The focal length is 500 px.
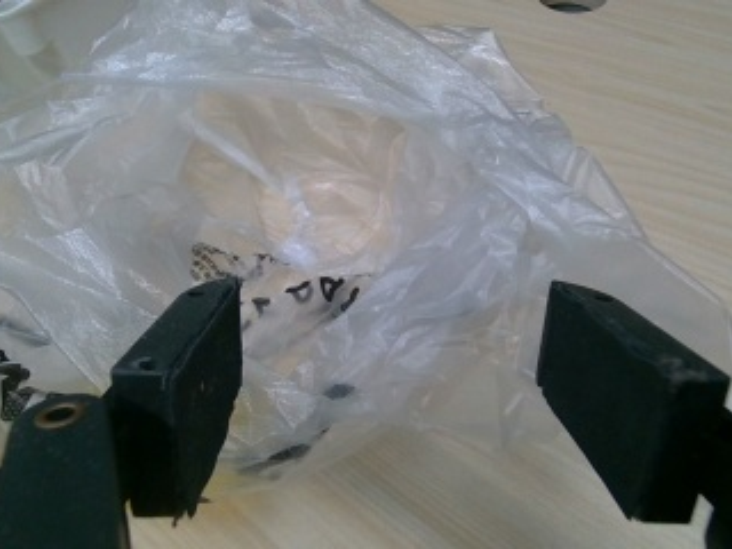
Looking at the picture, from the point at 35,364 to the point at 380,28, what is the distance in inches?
7.50

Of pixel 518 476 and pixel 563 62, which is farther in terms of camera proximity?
pixel 563 62

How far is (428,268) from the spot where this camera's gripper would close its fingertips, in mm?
85

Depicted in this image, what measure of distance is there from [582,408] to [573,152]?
14.1 cm

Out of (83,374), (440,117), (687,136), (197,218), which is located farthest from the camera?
(687,136)

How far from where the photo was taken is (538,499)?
18.3 cm

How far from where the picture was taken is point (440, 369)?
178 millimetres

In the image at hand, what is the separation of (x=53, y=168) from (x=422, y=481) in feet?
0.62

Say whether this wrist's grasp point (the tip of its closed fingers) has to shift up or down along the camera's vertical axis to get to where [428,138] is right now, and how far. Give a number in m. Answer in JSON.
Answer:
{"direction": "up", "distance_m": 0.061}

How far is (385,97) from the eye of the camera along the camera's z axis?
0.20 m

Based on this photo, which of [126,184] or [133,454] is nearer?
[133,454]

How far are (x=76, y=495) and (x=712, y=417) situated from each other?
0.08 m

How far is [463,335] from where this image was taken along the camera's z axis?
0.604 ft

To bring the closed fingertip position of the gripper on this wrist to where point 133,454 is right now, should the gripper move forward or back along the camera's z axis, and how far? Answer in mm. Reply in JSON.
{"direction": "back", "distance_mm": 45}

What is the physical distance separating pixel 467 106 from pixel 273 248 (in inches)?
4.52

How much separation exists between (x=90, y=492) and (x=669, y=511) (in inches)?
3.01

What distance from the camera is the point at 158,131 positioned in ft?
0.72

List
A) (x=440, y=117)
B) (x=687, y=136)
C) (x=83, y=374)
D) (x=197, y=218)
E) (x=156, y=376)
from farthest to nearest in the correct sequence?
1. (x=687, y=136)
2. (x=197, y=218)
3. (x=440, y=117)
4. (x=83, y=374)
5. (x=156, y=376)

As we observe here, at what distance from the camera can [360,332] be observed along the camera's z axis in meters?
0.18

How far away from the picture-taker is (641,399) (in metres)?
0.07

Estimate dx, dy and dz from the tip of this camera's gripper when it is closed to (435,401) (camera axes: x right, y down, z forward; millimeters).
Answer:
(20, 37, 59)

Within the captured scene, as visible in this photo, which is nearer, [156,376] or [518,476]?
[156,376]

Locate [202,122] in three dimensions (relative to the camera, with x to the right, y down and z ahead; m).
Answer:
(-0.082, -0.076, 0.243)

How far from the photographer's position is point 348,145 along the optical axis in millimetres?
275

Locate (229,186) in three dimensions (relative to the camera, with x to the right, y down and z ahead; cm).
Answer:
(-7.6, -4.9, 27.5)

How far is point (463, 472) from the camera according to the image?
0.626 feet

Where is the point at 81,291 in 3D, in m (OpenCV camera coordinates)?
(-0.103, 0.006, 0.175)
